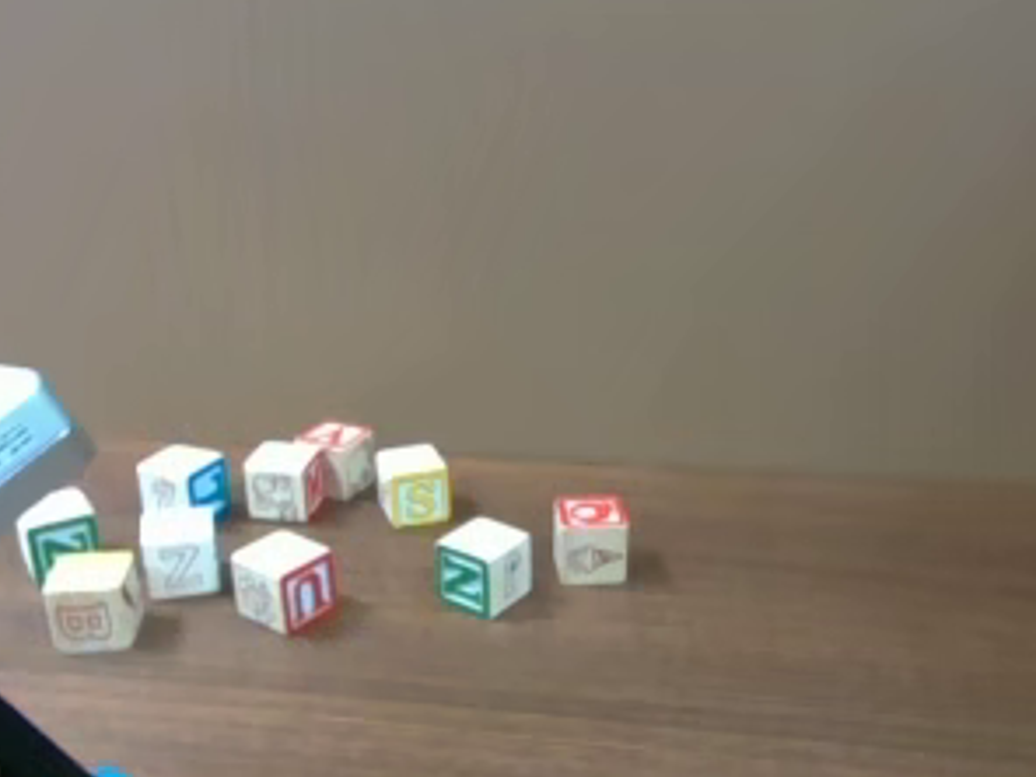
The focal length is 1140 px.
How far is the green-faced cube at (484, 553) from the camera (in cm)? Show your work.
Real span ≈ 4.3 cm
Edge pixels: (484, 519), (484, 617)
Apparent span = 617 − 519 = 98 px
Distance = focal length × real span ÷ apparent span = 1140 × 4.3 ÷ 98 = 50.0 cm
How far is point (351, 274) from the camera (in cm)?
60.6
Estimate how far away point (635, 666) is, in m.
0.457
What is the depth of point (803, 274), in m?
0.585
